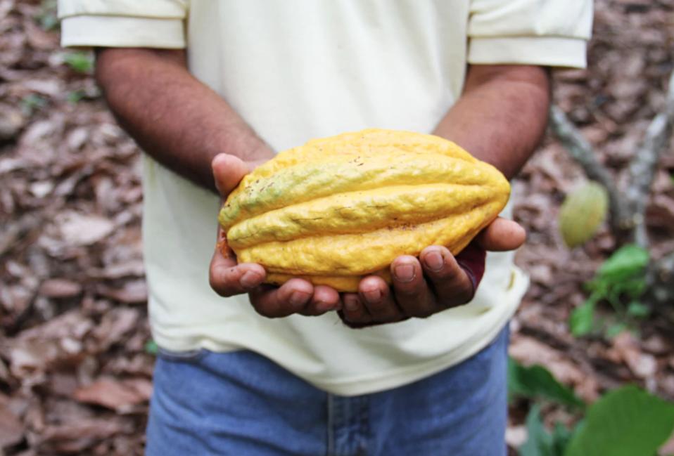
The camera sees the yellow cacao pod at <360, 205> at a depth of 72 cm.
Compared with pixel <415, 223>, pixel <112, 31> is farther from the lens by 12 cm.
From the viewpoint of this photo, pixel <406, 90> is 87 cm away.
